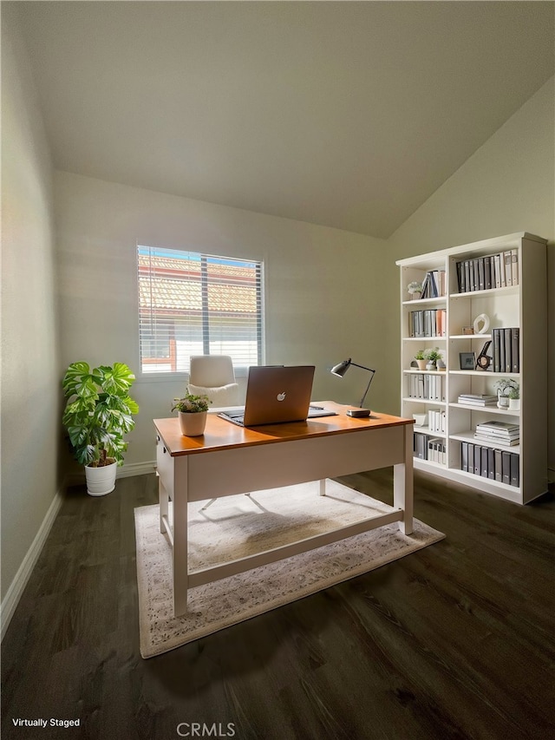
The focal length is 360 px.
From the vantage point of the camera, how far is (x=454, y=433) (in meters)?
3.16

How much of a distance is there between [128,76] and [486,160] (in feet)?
9.98

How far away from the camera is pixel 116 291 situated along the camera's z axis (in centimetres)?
321

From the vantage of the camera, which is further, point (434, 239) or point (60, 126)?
point (434, 239)

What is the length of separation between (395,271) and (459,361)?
174 cm

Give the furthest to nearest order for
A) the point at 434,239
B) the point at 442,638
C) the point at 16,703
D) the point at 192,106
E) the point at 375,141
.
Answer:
the point at 434,239 → the point at 375,141 → the point at 192,106 → the point at 442,638 → the point at 16,703

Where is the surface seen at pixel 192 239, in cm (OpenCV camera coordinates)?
(-82, -126, 352)

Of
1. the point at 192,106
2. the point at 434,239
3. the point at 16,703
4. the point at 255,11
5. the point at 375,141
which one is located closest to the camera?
the point at 16,703

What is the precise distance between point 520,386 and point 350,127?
2.47 m

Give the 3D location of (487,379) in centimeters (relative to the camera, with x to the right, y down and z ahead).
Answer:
(186, 8, 322)

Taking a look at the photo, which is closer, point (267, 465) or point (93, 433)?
point (267, 465)

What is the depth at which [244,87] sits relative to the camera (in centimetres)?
256

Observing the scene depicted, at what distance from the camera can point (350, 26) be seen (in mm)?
2299

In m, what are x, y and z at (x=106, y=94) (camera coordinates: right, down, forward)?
(-1.16, -1.87, 2.47)

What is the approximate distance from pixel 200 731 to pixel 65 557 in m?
1.28

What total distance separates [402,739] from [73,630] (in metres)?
1.21

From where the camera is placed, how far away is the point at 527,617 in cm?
148

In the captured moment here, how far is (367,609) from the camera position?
1527 millimetres

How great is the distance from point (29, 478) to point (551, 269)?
12.8ft

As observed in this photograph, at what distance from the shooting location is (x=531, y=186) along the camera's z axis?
9.89 ft

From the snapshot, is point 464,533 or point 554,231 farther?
point 554,231

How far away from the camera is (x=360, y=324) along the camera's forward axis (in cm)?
449

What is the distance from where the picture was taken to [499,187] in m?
3.24
